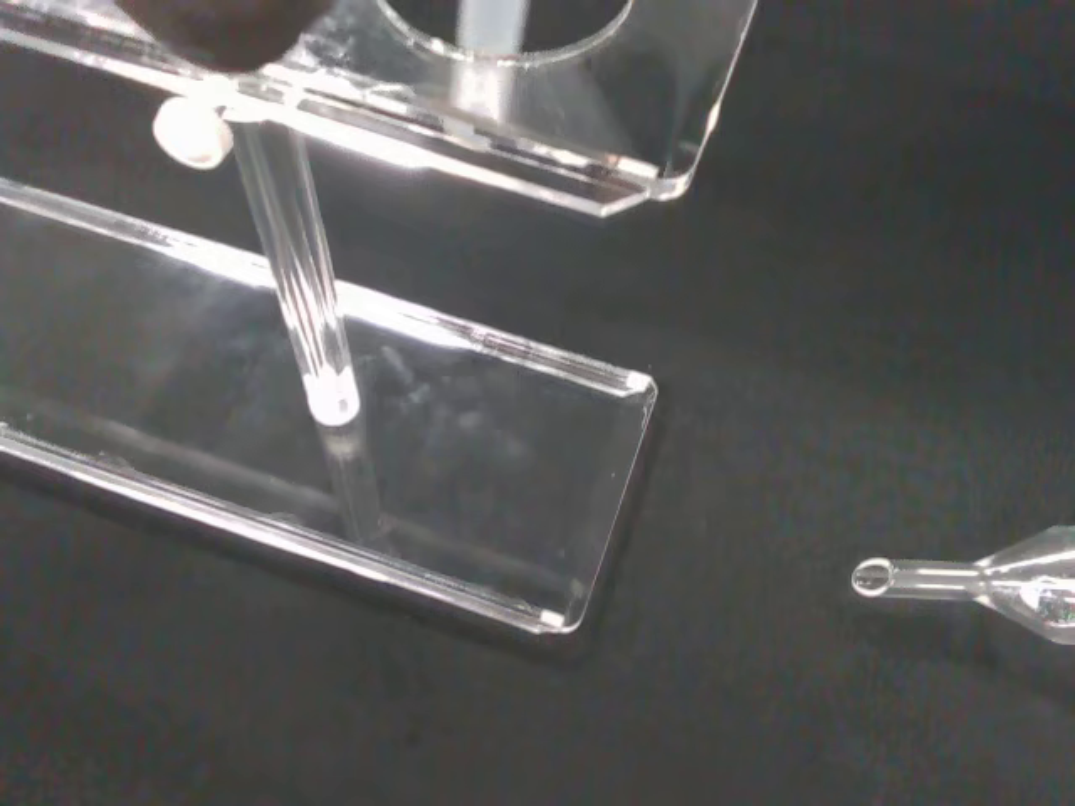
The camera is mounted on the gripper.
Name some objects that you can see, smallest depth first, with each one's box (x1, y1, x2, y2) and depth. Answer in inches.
1. clear glass tube: [235, 123, 361, 427]; 9.2 in
2. clear glass tube: [852, 526, 1075, 645]; 12.4 in
3. clear acrylic rack: [0, 0, 754, 633]; 13.6 in

